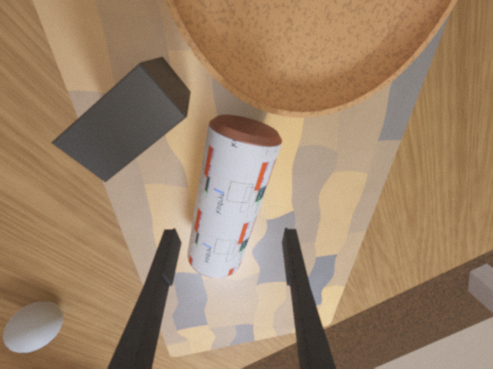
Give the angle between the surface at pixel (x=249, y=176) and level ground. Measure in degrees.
~7°
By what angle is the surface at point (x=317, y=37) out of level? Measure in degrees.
~0°
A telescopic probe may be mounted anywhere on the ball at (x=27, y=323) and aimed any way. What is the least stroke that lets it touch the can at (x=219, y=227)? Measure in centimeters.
~16.1 cm
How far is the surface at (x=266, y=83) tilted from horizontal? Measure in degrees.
~32°
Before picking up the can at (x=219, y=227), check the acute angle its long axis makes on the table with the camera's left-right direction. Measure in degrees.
~76°
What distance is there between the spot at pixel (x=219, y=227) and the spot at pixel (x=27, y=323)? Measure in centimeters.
~22.1 cm
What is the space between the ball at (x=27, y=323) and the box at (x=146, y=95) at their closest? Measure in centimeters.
~21.3 cm
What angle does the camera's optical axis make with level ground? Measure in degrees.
~57°
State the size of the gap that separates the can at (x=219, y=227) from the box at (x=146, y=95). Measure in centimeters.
~1.9 cm
